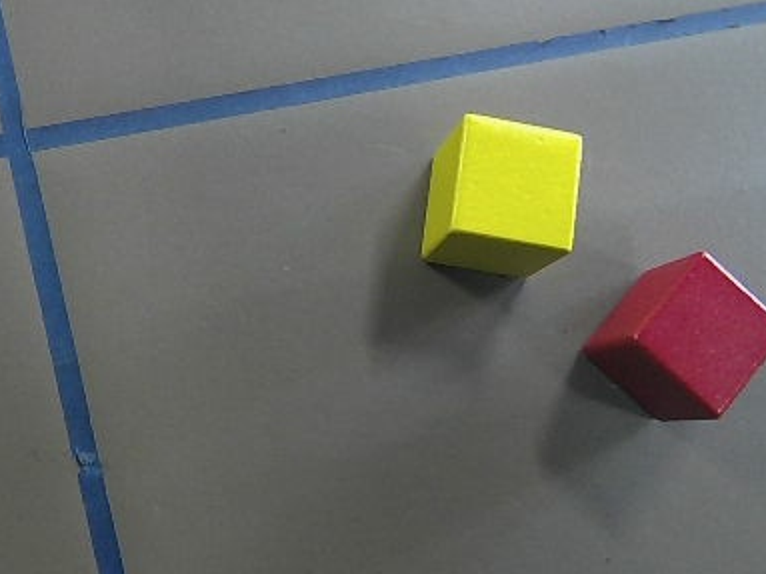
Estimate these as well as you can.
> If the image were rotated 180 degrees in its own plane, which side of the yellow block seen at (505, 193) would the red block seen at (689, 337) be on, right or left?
Left
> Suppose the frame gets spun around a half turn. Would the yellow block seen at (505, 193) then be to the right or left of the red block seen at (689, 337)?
Right
